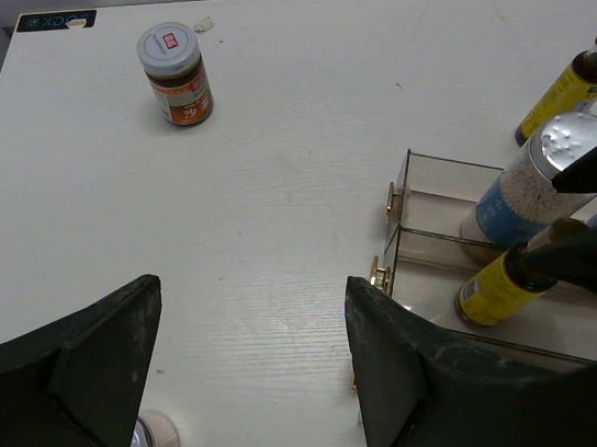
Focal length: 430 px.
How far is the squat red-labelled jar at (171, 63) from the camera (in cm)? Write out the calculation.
True span ≈ 10.5 cm
Endpoints: (161, 25), (188, 124)
Apparent span = √((188 - 161)² + (124 - 25)²) = 103 px
Depth = focal length × true span / apparent span = 430 × 10.5 / 103 = 43.8 cm
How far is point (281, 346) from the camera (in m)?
0.393
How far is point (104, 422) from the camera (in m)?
0.100
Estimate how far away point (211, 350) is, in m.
0.396
